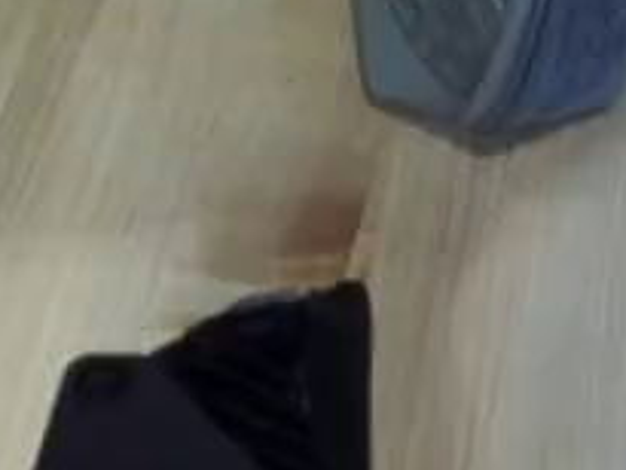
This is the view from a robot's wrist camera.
### distance from camera to the spot at 126,312?
0.296 metres.

### Which is nearer in depth, the spot at 41,355 or the spot at 279,434?
The spot at 279,434.

### depth from camera for the spot at 32,215
0.306 metres.

### What's the camera's distance to the spot at 575,254?
0.308 metres.

### How far is the spot at 367,236 from where the picture was taken?
0.307 metres.

### If you measured straight from the spot at 126,312 to the spot at 575,254 with a ruler, what would you get?
0.124 metres.

### Give me the depth of the spot at 16,154.
0.313 metres.

### For the log: distance between the spot at 32,215 and the spot at 41,355?
0.040 metres.

